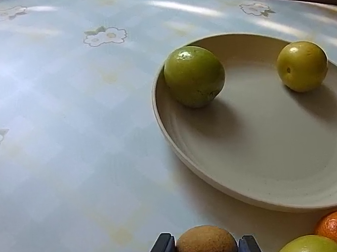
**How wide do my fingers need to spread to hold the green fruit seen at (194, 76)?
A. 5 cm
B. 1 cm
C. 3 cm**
A

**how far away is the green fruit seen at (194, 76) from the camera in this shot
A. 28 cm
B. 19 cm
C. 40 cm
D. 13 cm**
A

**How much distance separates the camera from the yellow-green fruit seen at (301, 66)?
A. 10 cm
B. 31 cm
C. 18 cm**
B

